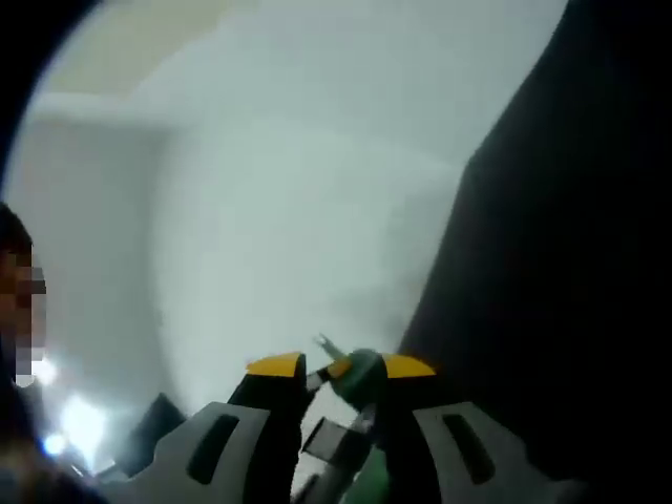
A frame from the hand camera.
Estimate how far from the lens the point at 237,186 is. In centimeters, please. about 79.9 centimeters
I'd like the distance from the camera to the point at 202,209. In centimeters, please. about 89.4 centimeters
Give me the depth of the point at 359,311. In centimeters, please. about 68.8 centimeters
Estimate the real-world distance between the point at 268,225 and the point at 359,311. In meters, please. about 0.436 meters
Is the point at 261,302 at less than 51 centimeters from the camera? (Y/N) N
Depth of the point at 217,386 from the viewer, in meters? about 1.075 meters
